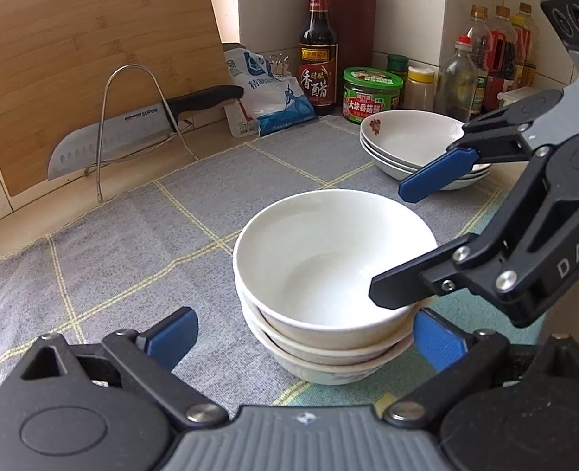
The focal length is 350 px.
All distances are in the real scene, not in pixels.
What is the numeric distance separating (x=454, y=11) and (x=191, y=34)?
0.464 meters

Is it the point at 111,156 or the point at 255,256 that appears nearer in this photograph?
the point at 255,256

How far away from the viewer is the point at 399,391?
0.207 metres

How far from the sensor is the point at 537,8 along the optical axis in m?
0.594

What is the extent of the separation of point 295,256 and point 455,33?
58.2 centimetres

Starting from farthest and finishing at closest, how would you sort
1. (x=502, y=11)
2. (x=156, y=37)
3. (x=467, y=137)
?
(x=502, y=11) > (x=156, y=37) > (x=467, y=137)

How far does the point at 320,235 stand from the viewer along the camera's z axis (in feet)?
0.730

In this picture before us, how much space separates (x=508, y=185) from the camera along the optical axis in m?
0.411

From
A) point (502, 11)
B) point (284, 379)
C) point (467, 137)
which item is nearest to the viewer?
point (467, 137)

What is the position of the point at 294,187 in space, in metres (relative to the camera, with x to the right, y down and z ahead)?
(0.005, -0.055, 0.401)

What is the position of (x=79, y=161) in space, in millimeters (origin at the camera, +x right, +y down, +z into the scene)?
(-258, -89, 361)

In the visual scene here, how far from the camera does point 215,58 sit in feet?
1.531

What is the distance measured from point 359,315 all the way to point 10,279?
1.147ft

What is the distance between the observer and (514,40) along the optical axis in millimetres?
539

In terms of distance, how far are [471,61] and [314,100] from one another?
11.31 inches

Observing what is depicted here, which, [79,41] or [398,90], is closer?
[79,41]

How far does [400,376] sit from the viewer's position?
0.708ft

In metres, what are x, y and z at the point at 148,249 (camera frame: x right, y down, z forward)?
(-0.137, 0.014, 0.318)

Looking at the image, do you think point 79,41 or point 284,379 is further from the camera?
point 79,41

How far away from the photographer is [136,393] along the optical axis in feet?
0.248

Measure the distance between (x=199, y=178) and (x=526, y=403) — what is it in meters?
0.418

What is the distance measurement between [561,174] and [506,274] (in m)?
0.051

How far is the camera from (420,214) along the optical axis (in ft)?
1.175
